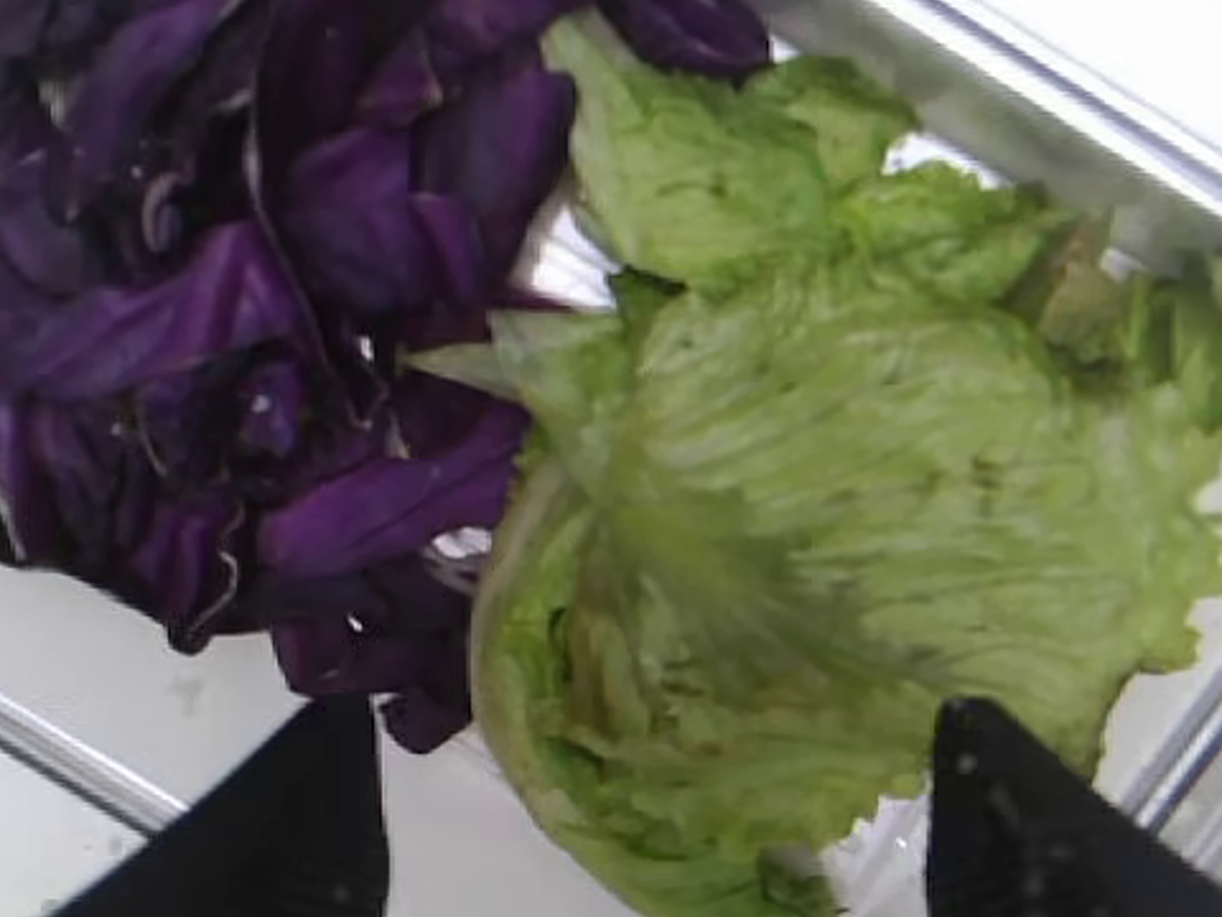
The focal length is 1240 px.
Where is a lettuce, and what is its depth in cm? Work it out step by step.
Position in the image: (856, 541)
Edge pixels: (421, 354), (1165, 672)
Size in pixels = sqrt((1165 - 421)^2 + (672 - 354)^2) = 809 px
Physical size ≈ 10.9 cm
Depth = focal length * physical size / size in pixels = 1240 * 10.9 / 809 = 16.7 cm
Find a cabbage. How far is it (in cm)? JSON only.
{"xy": [194, 261], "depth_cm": 17.3}
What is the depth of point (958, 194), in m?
0.172
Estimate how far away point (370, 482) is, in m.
0.190
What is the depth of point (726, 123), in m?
0.173
